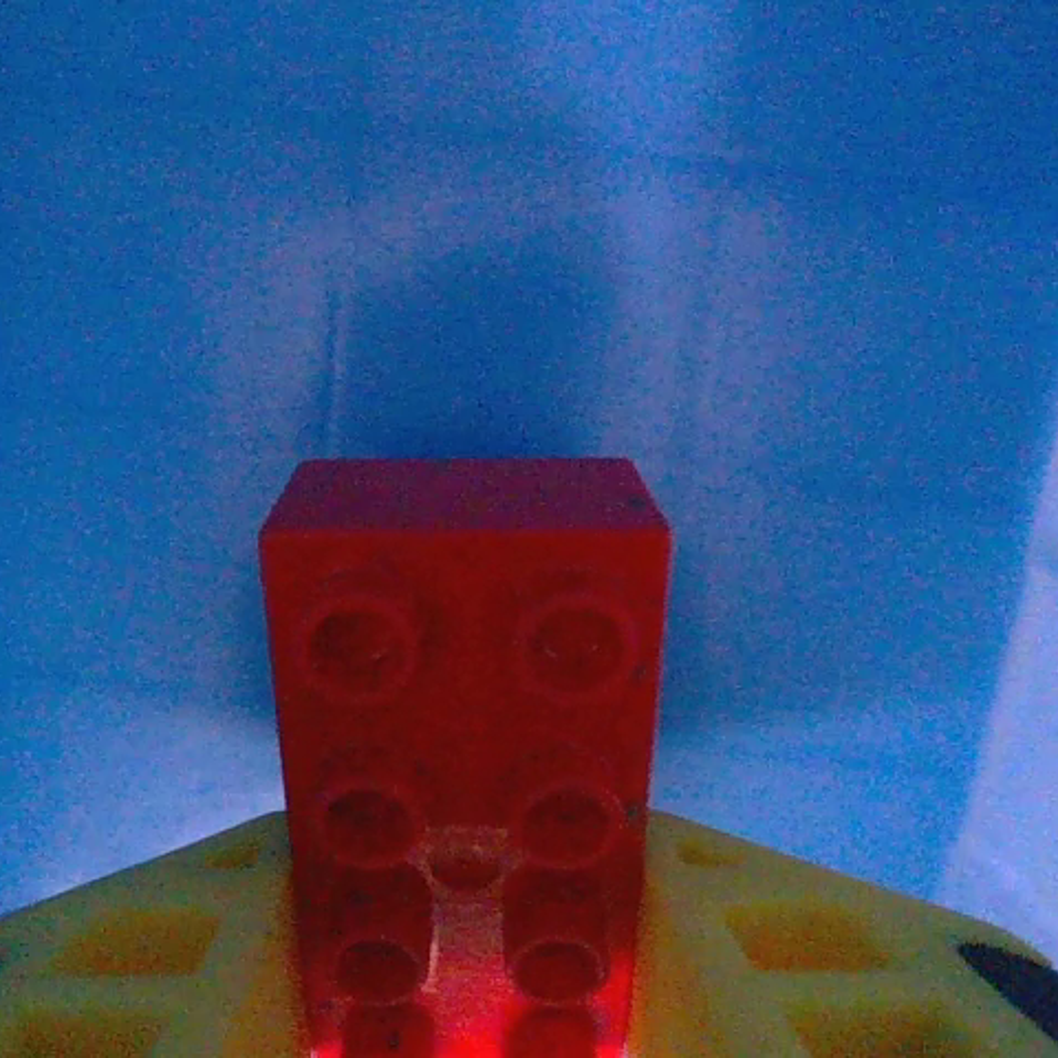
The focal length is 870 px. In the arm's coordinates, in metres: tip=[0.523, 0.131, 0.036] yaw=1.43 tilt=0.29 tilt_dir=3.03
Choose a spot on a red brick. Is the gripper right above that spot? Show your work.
Red brick: at (461, 660)
Going straight down, the gripper lands at: (467, 858)
Gap right in the image ≈ 0.000 m
Gap up in the image ≈ 0.029 m
Image right, in the arm's axes = (cos(yaw), sin(yaw)) = (cos(1.43), sin(1.43)) = (0.140, 0.990)
Image up, in the arm's axes = (-sin(yaw), cos(yaw)) = (-0.990, 0.140)
Move = gap right · image right + gap up · image up = 0.000 · (0.140, 0.990) + 0.029 · (-0.990, 0.140) = (-0.029, 0.004) m
Goal = tip + move = (0.523, 0.131) + (-0.029, 0.004) = (0.494, 0.135) m
Length of the move = √((-0.029)² + 0.004²) = 0.029 m
Lined up (within 0.02 m)? 0.029 ≥ 0.02, so no
